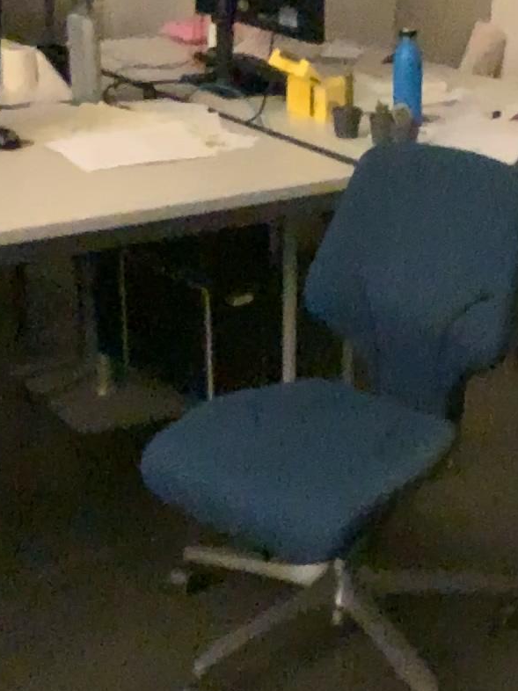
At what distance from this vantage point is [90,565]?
2805 mm

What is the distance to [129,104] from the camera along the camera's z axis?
3.45 m

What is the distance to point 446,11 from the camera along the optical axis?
16.1 feet

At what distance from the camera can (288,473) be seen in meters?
2.25

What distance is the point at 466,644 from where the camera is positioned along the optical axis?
2.53 meters

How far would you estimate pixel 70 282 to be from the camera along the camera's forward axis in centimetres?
407

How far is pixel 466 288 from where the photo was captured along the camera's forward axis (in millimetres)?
2388

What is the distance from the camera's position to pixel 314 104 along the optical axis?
3.27m

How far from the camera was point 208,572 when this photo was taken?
9.04 feet
